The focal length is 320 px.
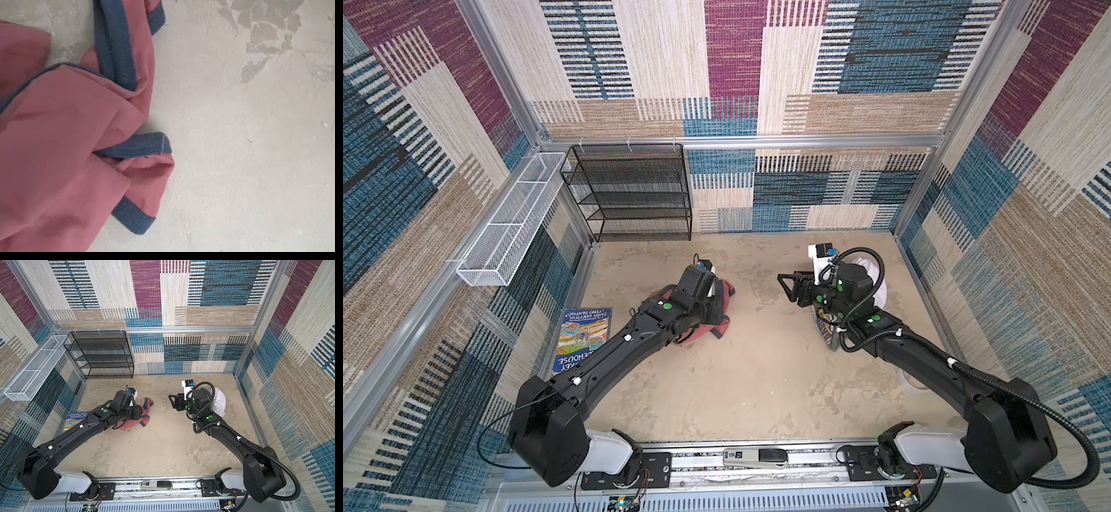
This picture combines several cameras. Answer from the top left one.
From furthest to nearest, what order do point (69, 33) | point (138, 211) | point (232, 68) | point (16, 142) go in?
1. point (232, 68)
2. point (69, 33)
3. point (138, 211)
4. point (16, 142)

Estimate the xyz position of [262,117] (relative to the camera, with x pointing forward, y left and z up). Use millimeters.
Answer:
(292, -87, 9)

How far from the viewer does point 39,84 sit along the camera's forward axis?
20.1 cm

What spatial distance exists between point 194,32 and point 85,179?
6.25 inches

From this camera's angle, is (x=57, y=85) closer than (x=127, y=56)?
Yes

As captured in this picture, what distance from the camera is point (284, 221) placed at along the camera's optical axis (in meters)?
0.283

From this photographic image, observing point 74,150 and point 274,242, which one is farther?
point 274,242

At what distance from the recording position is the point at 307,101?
302 mm

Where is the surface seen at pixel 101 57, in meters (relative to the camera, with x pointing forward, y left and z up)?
(0.251, 0.053, 0.051)

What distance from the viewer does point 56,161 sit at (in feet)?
0.626

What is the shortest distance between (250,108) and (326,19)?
0.129 m

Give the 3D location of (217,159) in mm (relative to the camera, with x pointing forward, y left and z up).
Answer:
(280, -44, -26)

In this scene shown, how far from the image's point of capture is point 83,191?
0.705ft

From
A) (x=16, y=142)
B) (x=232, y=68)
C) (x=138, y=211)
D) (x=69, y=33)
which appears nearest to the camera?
(x=16, y=142)

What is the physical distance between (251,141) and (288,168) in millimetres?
42

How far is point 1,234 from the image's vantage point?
0.177m

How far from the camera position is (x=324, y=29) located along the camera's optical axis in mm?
316

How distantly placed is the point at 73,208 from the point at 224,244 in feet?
0.426

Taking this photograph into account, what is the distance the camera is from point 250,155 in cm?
28.5

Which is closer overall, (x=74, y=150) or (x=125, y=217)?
(x=74, y=150)

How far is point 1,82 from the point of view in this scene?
0.256m

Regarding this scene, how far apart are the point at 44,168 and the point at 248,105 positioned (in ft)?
0.599

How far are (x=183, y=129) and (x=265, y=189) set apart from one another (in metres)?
0.088
